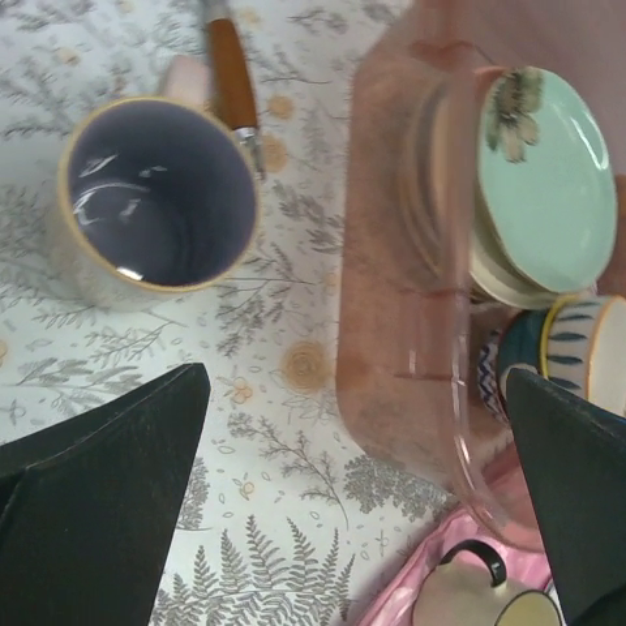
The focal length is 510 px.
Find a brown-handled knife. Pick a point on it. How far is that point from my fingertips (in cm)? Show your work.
Where the fingertips would meet: pixel (355, 379), depth ≈ 14.9 cm
Brown-handled knife: pixel (230, 78), depth ≈ 34.0 cm
Forward = object depth - fingertip depth = 34.0 - 14.9 = 19.1 cm
Right of the fingertips ≈ -8.6 cm
Down from the fingertips ≈ -17.8 cm
Distance = √(forward² + right² + down²) = √(19.1² + (-8.6)² + (-17.8)²) = 27.5 cm
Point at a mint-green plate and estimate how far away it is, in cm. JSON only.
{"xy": [547, 176], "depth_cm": 45.1}
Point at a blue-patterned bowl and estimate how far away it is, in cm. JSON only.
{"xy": [592, 354], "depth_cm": 35.4}
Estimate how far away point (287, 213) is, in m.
0.382
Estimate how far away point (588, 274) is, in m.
0.457
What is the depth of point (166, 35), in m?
0.339
